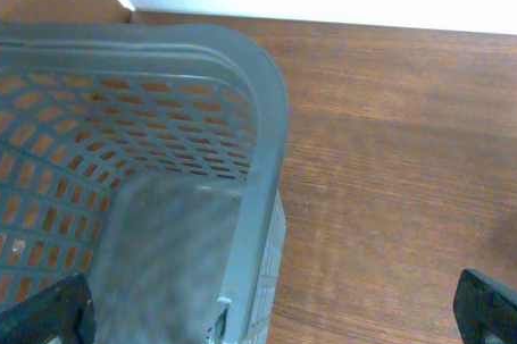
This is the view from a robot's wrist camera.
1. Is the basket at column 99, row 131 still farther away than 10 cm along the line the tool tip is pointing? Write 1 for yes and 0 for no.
1
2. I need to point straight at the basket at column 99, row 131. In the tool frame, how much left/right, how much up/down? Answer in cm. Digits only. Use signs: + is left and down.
(+19.0, +7.2)
